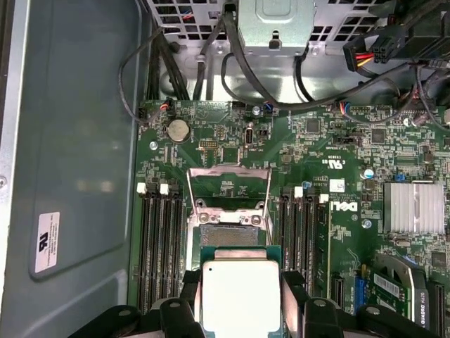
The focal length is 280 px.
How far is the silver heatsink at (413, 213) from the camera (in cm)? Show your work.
True size ≈ 4.2 cm
Opposite edges: (413, 233), (414, 183)
Size in pixels = √((414 − 413)² + (233 − 183)²) = 50 px
Distance = focal length × true size / size in pixels = 280 × 4.2 / 50 = 23.5 cm
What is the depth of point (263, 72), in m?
0.274
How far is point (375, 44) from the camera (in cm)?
17.3
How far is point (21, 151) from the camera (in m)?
0.123
